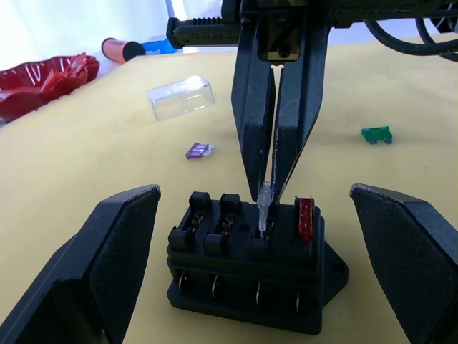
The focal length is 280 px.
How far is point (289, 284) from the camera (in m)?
0.104
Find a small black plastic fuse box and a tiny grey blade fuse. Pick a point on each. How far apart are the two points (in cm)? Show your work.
Small black plastic fuse box: at (246, 268), depth ~ 10.8 cm
Tiny grey blade fuse: at (265, 208), depth ~ 11.9 cm
Difference across the image ~ 2.3 cm
Depth difference = 11.9 - 10.8 = 1.1 cm
Total distance = sqrt(difference across the image**2 + depth difference**2) = sqrt(2.3**2 + 1.1**2) = 2.5 cm
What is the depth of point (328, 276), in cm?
12.0
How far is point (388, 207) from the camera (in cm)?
7.8
